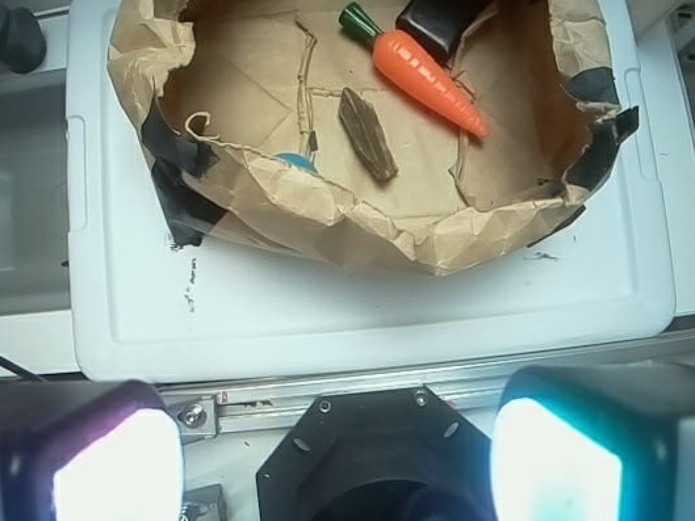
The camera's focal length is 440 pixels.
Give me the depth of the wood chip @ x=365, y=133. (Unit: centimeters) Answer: Its depth is about 29.0 cm.
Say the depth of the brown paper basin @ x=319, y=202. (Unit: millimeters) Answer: It's about 189 mm away.
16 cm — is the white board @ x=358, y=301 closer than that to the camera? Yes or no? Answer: no
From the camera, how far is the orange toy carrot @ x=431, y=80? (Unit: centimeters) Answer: It's about 28.5 cm away.
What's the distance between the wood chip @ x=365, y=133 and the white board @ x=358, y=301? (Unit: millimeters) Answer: It's about 113 mm.
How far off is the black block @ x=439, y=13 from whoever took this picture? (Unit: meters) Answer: Approximately 0.285 m.
